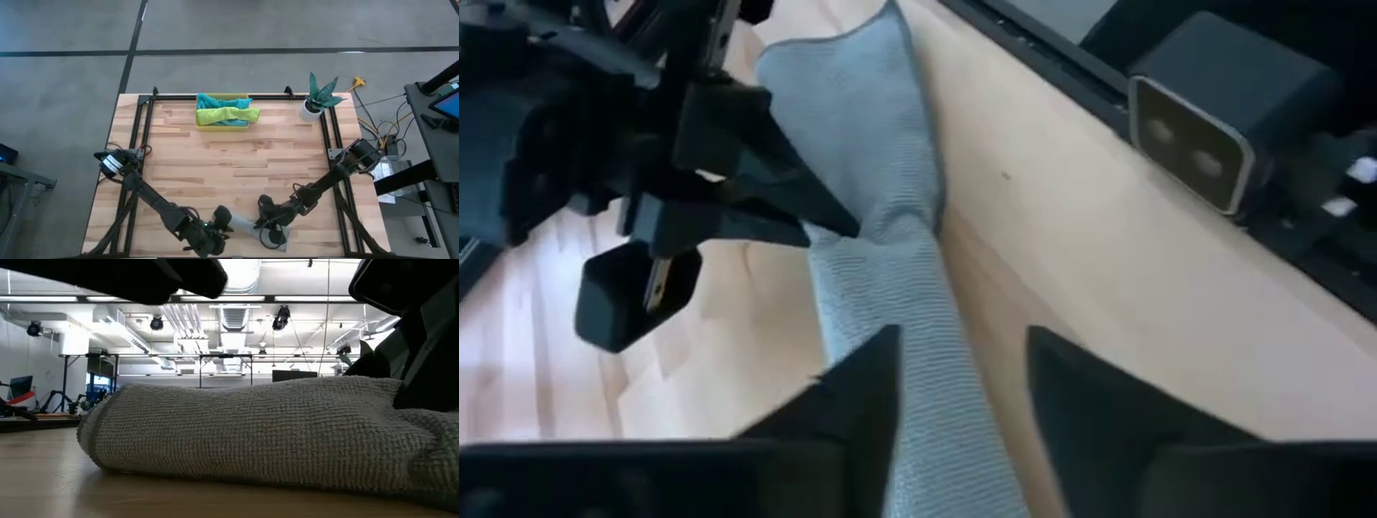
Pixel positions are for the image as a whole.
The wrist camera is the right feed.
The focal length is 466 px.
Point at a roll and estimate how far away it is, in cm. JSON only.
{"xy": [918, 345], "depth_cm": 17.8}
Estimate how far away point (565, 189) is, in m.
0.154
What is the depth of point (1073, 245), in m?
0.198
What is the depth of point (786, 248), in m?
0.280
